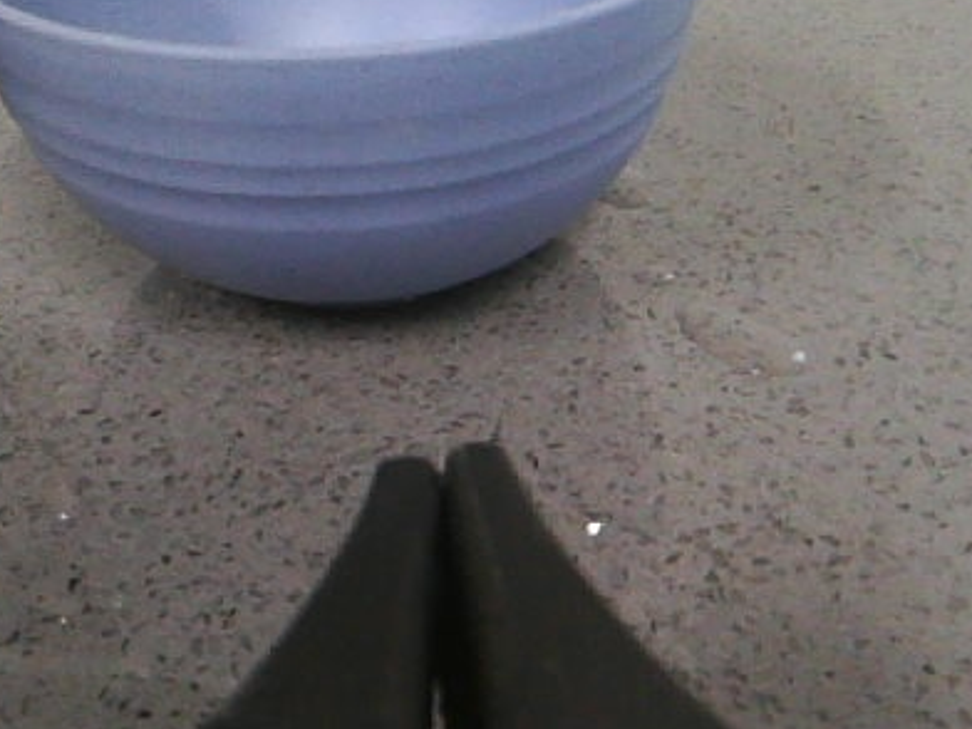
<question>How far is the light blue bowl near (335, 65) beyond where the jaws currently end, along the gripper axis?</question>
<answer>83 millimetres.</answer>
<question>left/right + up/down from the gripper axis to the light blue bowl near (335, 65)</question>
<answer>Left by 17 millimetres, up by 27 millimetres.</answer>
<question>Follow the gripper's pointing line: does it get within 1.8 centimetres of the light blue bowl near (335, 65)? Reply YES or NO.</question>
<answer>NO.</answer>
